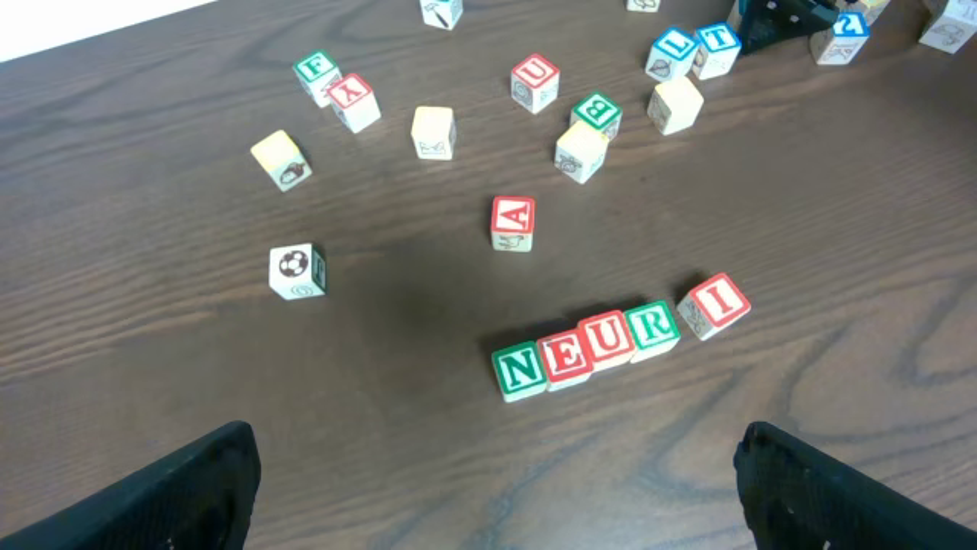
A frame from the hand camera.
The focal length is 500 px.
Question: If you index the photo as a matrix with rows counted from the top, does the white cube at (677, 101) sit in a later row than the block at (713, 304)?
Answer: No.

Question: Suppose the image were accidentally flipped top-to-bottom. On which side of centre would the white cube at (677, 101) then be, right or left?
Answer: Right.

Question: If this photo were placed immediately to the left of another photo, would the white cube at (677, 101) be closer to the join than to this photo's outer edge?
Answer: Yes.

